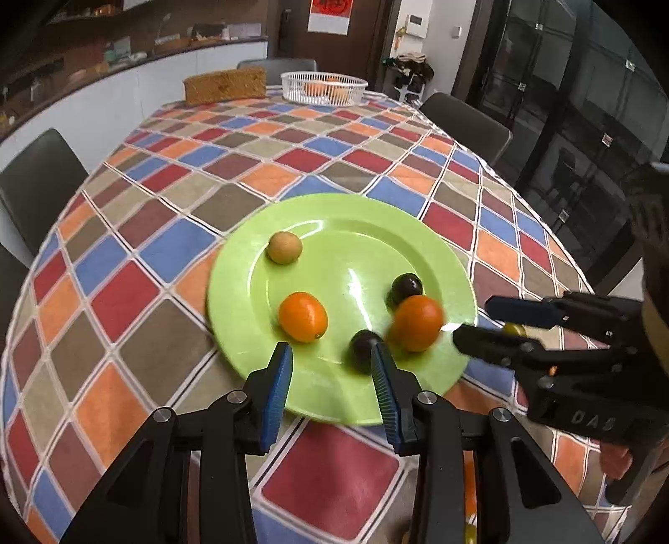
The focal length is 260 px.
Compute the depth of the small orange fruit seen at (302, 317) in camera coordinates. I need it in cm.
It's about 16.2cm away.

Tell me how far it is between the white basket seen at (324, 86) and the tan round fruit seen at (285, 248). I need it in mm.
They're about 603mm apart.

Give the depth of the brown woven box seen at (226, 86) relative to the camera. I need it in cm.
I'd say 54.8cm.

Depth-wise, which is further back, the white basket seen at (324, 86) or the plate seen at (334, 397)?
The white basket is farther.

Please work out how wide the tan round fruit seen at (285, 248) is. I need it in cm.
I'd put it at 2.9cm.

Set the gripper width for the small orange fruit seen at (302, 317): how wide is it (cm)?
Somewhere near 3.4cm.

